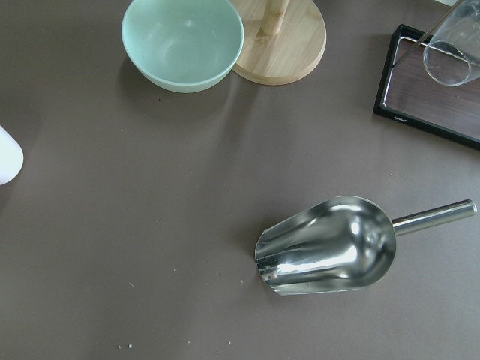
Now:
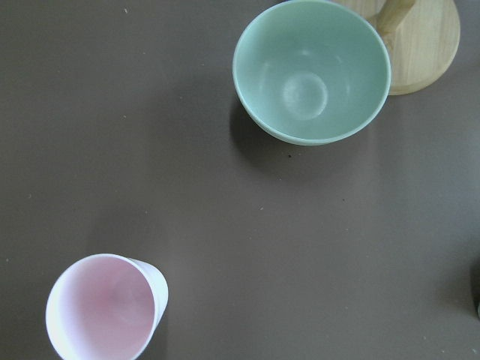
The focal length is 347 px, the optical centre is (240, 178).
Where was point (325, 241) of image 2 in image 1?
[161, 169]
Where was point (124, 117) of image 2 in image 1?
[44, 31]
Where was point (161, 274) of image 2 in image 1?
[21, 150]
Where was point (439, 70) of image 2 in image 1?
[294, 74]
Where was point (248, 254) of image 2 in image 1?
[98, 160]
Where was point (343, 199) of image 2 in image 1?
[187, 143]
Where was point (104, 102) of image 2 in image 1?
[33, 16]
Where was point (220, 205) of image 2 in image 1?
[91, 117]
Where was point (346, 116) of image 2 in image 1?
[204, 79]
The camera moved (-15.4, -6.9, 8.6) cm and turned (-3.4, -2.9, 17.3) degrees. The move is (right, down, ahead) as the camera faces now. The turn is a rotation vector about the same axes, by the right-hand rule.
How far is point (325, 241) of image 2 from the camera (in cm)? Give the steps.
Match in image 1: (161, 169)
Lens distortion: small
Corrected for the turn = (161, 169) rotated by (3.4, 2.9, -17.3) degrees = (177, 170)
Shift in x = 177 − 325 = -148 px
Pixels from centre = 177 − 240 = -63 px
Depth = (focal length × move right − pixels from centre × move ahead) / shift = (347 × (-15.4) − (-63) × 8.6) / (-148) = (-5343.8 − (-541.8)) / (-148) = -4802 / (-148) = 32.4 cm
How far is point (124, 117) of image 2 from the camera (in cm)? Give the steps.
Match in image 1: (44, 31)
Lens distortion: small
Corrected for the turn = (44, 31) rotated by (3.4, 2.9, -17.3) degrees = (25, 74)
Shift in x = 25 − 124 = -99 px
Pixels from centre = 25 − 240 = -215 px
Depth = (focal length × move right − pixels from centre × move ahead) / shift = (347 × (-15.4) − (-215) × 8.6) / (-99) = (-5343.8 − (-1849)) / (-99) = -3494.8 / (-99) = 35.3 cm
